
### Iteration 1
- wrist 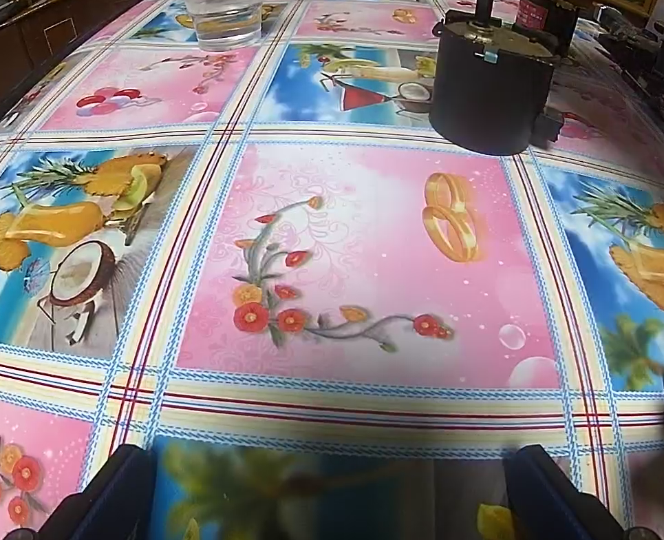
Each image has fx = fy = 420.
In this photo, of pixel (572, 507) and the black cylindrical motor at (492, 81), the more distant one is the black cylindrical motor at (492, 81).

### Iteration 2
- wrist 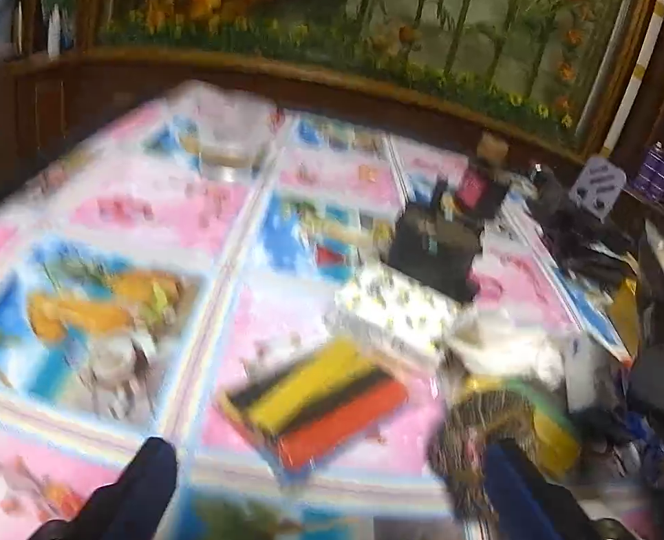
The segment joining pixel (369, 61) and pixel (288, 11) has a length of 31.1 cm.
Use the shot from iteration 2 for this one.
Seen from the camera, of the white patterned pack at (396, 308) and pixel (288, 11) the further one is pixel (288, 11).
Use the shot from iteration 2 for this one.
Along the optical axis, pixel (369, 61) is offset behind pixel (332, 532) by 111.6 cm.
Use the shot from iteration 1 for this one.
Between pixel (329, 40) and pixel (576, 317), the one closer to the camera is pixel (576, 317).
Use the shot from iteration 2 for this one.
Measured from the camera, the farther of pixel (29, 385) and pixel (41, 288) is pixel (41, 288).
